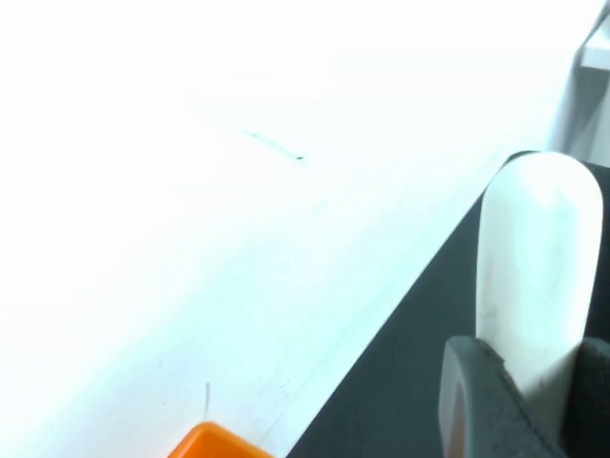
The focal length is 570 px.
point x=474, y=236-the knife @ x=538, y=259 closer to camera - the knife @ x=538, y=259
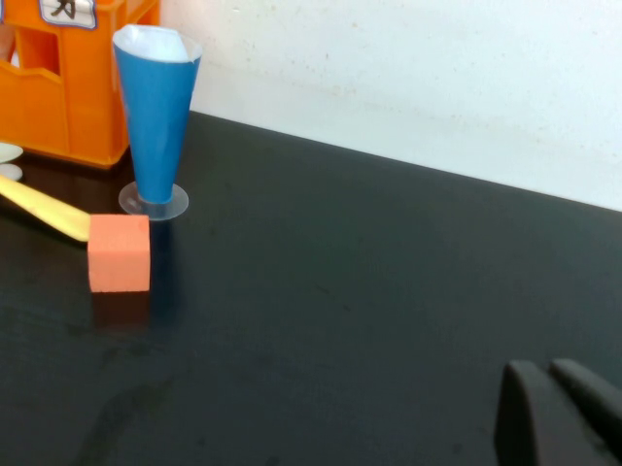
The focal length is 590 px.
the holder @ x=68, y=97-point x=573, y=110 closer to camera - the holder @ x=68, y=97
